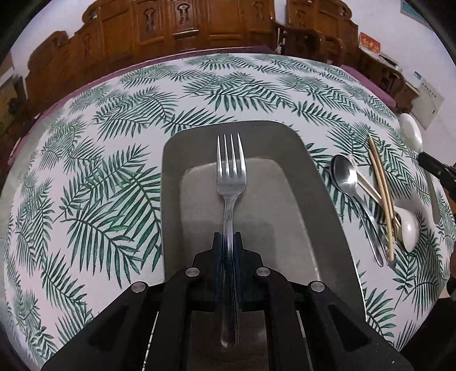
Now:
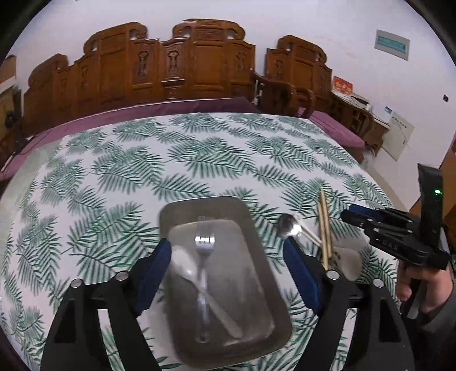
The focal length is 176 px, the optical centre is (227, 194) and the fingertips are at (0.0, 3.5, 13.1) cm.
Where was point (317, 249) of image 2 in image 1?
[375, 206]
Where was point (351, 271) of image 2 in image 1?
[409, 240]
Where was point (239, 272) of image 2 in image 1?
[285, 230]
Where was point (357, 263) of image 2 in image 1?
[414, 230]
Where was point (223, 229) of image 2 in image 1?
[257, 170]
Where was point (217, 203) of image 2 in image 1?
[248, 129]
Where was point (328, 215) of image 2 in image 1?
[382, 166]
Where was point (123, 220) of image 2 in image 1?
[123, 168]
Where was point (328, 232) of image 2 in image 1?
[386, 186]
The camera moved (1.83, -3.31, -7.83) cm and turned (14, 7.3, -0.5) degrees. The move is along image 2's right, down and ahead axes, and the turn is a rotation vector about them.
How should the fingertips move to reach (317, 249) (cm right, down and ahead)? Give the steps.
Match in image 1: (375, 206)
Lens distortion: too large to triangulate
Depth by eye: about 26.3 cm
Right of the camera: about 15.5 cm
Down from the camera: about 9.5 cm
Offset = (right, down, depth) - fingertips = (15.5, 9.5, 26.3) - (0.0, 3.5, 13.1) = (15.5, 6.0, 13.2) cm
Between the fingers? no
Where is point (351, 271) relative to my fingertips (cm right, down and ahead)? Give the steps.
Match in image 1: (409, 240)
Lens distortion: too large to triangulate
Depth by eye: about 22.0 cm
Right of the camera: about 20.9 cm
Down from the camera: about 13.1 cm
Offset = (right, down, depth) - fingertips = (20.9, 13.1, 22.0) - (0.0, 3.5, 13.1) = (20.9, 9.6, 8.9) cm
Between the fingers? no
